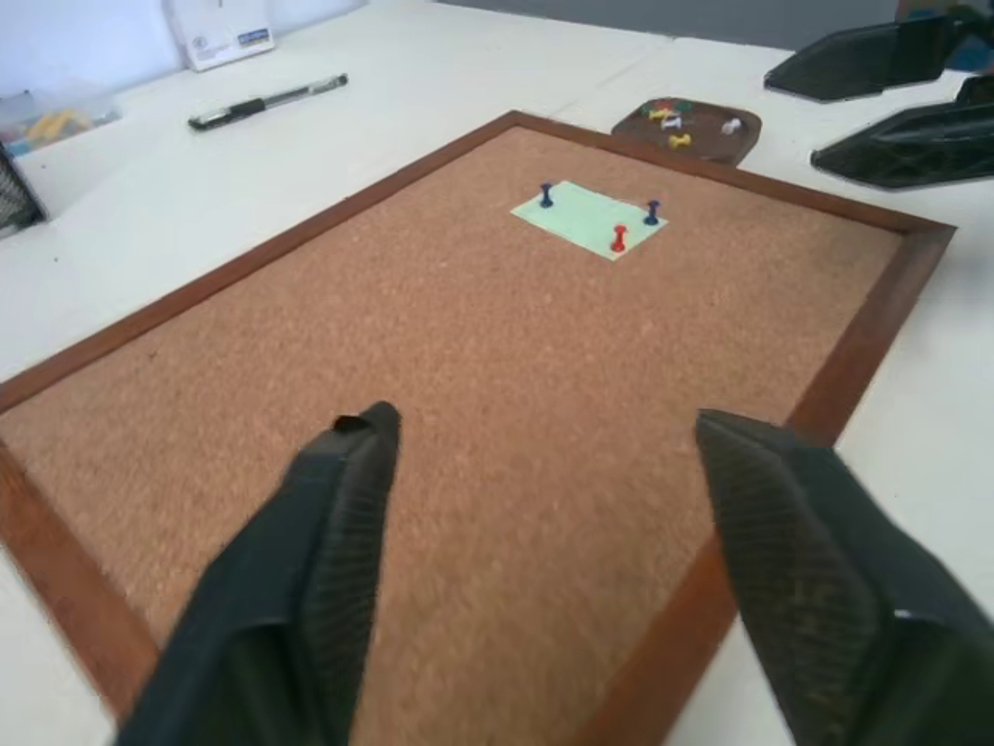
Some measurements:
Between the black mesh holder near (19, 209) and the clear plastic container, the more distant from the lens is the clear plastic container.
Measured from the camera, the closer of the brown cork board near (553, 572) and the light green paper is the brown cork board.
